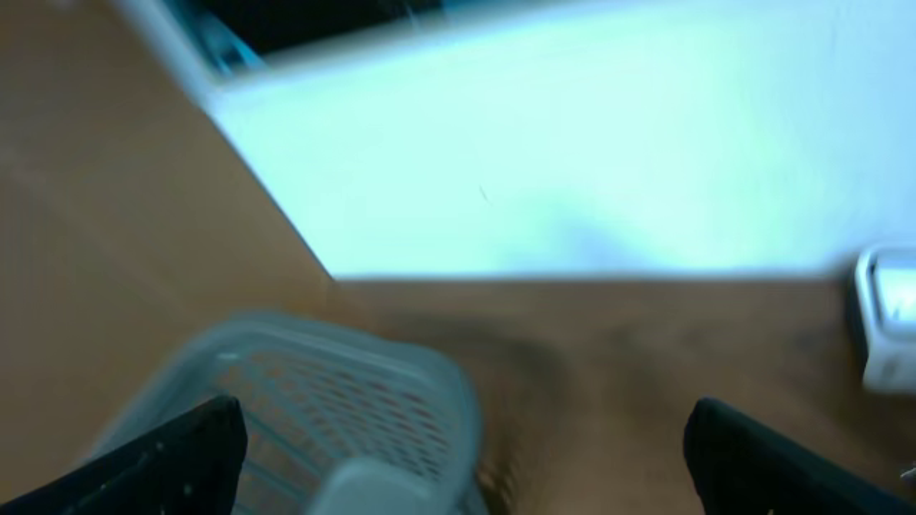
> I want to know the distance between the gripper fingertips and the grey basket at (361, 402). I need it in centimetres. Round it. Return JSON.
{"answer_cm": 36}
